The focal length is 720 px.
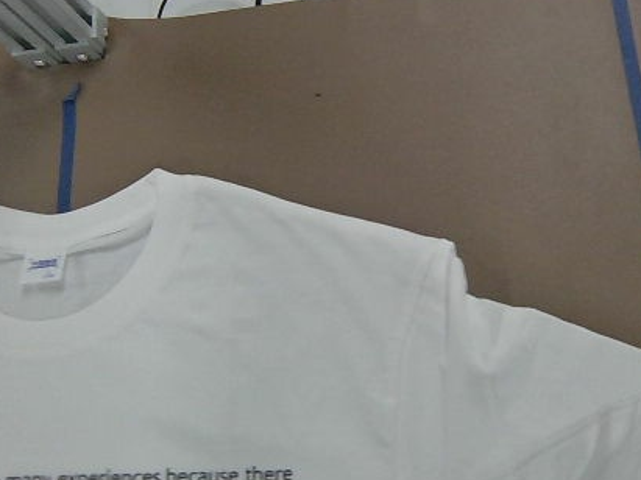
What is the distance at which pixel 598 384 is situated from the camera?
1.328 ft

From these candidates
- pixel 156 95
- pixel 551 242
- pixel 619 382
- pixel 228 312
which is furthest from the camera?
pixel 156 95

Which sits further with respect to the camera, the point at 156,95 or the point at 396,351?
the point at 156,95

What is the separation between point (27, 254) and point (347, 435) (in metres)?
0.255

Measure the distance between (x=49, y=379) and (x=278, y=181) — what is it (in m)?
0.196

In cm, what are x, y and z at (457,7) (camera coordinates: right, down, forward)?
(9.7, -16.6, 50.0)

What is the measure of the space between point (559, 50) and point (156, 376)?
34.3 centimetres

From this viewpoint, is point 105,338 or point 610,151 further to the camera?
point 105,338

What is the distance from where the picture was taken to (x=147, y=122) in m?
0.529

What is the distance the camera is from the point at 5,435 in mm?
488

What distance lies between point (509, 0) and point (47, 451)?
42.7 cm

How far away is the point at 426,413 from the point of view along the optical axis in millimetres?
429

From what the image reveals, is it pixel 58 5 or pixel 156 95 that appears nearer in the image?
pixel 58 5

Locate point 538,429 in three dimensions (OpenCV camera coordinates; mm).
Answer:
(126, 109, 412)

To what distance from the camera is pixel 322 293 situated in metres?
0.468

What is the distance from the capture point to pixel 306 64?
1.686 feet

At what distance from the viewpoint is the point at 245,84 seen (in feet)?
1.707

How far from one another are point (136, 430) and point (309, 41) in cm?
28.7

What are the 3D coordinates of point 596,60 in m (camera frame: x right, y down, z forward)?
(0.186, -0.122, 0.467)

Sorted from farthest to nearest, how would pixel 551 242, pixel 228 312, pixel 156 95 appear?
pixel 156 95 > pixel 228 312 > pixel 551 242

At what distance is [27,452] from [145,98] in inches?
9.79

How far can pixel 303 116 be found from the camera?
505mm

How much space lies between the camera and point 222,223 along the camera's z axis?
495 millimetres
